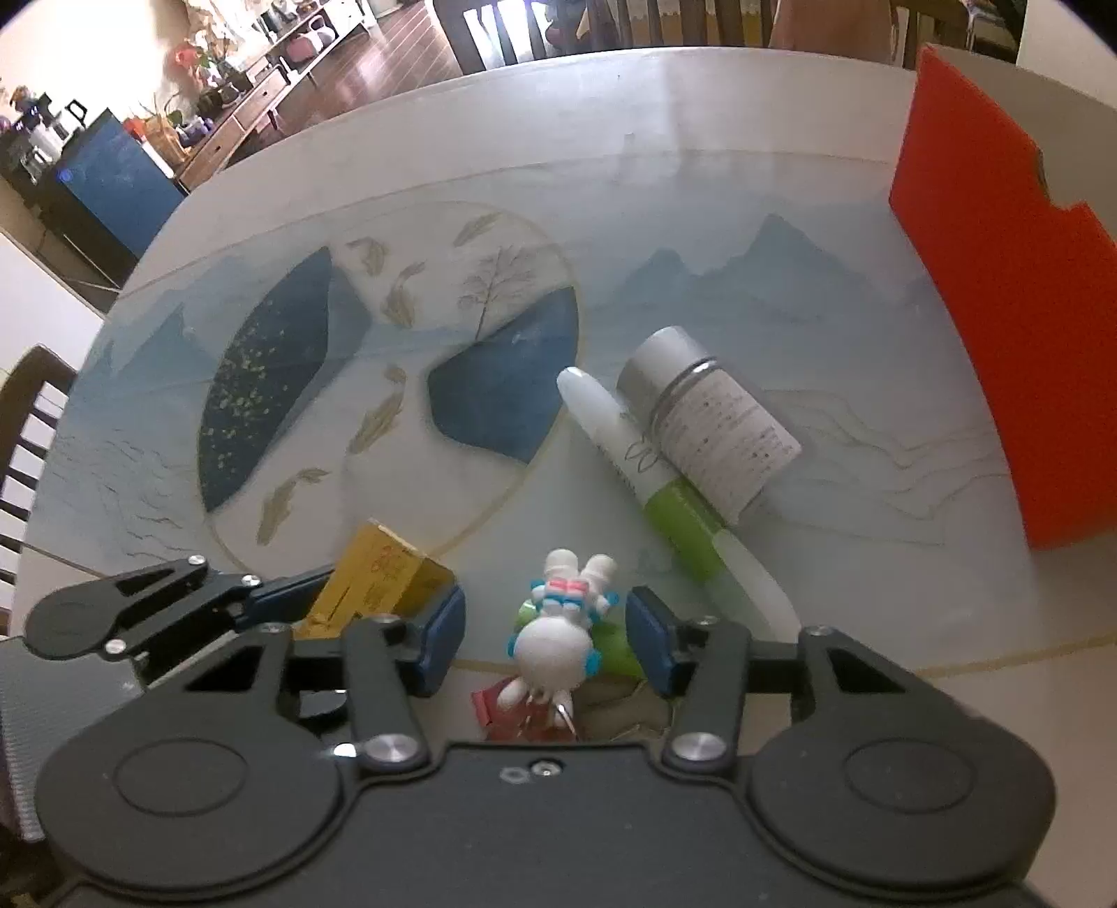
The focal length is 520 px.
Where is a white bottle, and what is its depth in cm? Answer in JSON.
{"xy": [696, 411], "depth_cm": 16.1}
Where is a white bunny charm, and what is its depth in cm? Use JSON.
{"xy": [552, 651], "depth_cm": 14.7}
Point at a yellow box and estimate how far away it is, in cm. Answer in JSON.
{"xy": [382, 575], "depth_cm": 17.5}
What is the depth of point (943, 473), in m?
0.17
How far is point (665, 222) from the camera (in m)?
0.24
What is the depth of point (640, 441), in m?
0.18
